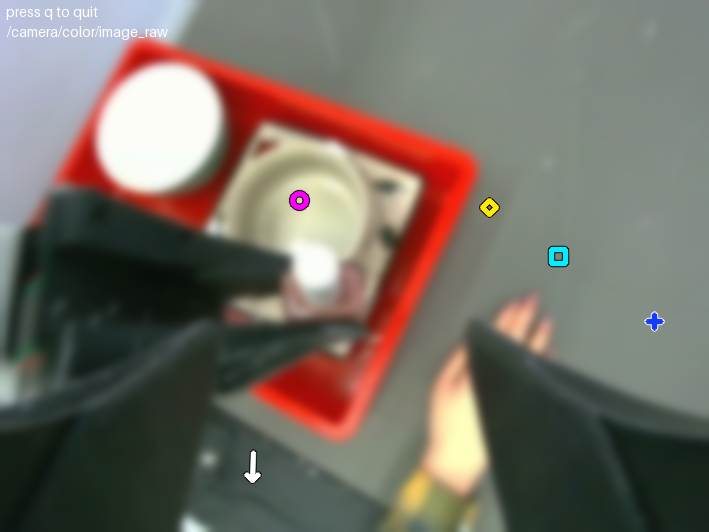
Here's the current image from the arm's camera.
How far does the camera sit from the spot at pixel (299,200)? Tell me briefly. Its depth is about 477mm.
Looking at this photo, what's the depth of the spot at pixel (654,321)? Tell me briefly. Maybe 421mm.
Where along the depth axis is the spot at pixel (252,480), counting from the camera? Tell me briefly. 467mm or so.
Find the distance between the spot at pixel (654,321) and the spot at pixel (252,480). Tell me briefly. Close to 444mm.
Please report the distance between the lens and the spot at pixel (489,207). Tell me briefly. I'd say 472mm.
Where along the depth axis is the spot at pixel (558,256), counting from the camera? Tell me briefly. I'd estimate 449mm.
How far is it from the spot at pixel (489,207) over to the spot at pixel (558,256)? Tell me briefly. approx 88mm
